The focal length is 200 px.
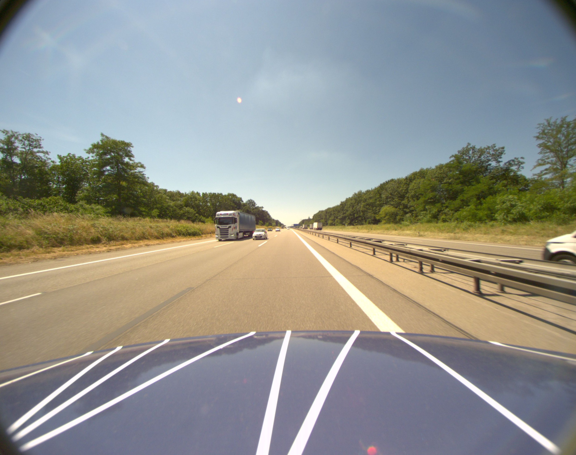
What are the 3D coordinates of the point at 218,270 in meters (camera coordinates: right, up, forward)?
(-2.87, -1.64, 8.16)

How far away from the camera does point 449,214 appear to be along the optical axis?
40554mm

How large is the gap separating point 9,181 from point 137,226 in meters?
43.9

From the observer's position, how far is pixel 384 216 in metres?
71.7

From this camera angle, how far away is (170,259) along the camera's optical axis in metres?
11.6

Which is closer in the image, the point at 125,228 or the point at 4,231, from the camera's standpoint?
the point at 4,231

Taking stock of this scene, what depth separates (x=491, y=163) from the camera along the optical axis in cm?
4906

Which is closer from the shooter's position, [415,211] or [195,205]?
[415,211]

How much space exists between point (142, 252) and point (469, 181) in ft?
207

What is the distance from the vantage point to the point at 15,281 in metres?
7.23

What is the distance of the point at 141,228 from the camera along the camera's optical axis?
23.0 meters

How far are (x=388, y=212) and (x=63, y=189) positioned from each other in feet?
288

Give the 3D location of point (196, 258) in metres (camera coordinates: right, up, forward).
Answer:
(-5.34, -1.63, 11.69)

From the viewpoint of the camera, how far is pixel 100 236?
1713cm

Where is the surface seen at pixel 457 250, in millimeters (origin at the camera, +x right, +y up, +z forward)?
(11734, -1411, 14121)

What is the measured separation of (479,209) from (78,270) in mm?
56072

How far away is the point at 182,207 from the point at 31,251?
65312 millimetres

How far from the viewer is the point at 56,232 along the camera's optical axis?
47.2 feet

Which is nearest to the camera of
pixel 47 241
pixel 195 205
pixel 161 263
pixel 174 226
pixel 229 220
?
pixel 161 263

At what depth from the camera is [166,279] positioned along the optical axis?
6.90 meters

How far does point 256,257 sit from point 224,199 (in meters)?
68.7

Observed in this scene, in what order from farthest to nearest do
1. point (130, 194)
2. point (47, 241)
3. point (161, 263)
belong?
point (130, 194) → point (47, 241) → point (161, 263)

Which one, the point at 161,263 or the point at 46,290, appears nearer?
the point at 46,290
